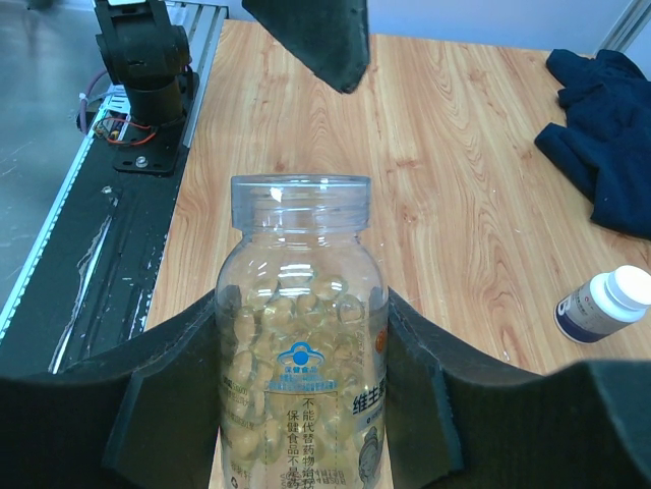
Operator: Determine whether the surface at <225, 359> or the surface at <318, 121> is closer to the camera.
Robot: The surface at <225, 359>.
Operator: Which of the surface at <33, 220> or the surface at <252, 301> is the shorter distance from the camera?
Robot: The surface at <252, 301>.
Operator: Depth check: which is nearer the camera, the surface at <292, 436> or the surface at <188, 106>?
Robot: The surface at <292, 436>.
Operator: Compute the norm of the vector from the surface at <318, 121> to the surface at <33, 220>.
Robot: 364 millimetres.
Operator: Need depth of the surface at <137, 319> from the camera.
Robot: 372 millimetres.
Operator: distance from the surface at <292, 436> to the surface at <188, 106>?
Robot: 522 millimetres.
